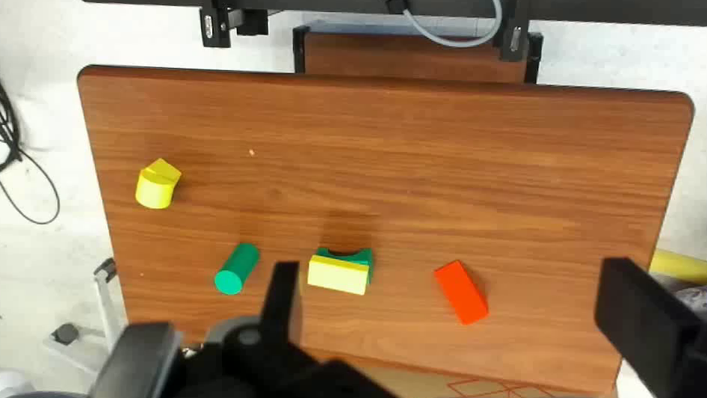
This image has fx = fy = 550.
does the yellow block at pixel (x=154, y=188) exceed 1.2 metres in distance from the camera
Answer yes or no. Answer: No.
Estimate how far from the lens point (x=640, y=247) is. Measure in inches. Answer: 20.6
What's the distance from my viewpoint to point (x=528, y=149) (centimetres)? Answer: 50.9
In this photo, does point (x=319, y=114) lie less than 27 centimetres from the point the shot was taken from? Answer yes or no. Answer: No.
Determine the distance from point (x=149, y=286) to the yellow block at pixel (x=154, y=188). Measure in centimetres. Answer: 17.8
